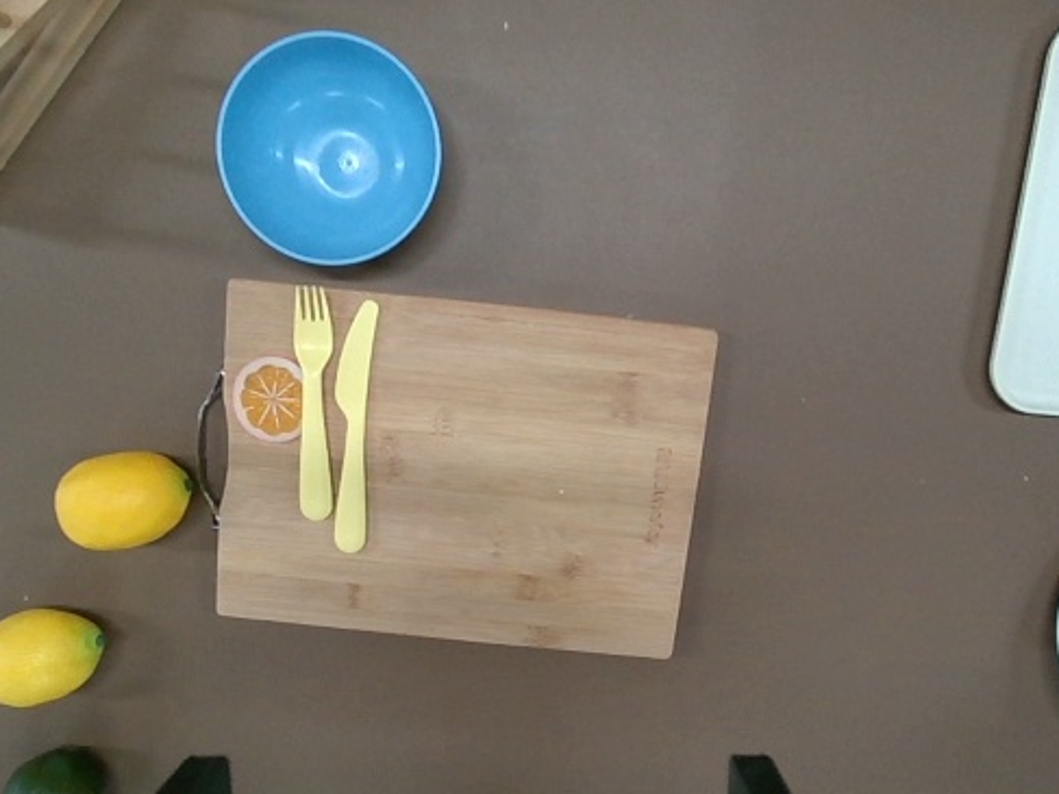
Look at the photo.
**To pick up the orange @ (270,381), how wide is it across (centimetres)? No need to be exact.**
Around 5 centimetres.

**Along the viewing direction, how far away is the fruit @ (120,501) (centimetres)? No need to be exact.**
Around 55 centimetres.

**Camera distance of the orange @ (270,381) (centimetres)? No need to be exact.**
Around 57 centimetres.

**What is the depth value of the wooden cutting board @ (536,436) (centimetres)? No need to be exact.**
Around 58 centimetres.

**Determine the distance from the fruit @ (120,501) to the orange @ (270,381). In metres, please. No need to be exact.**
Around 0.12 metres.

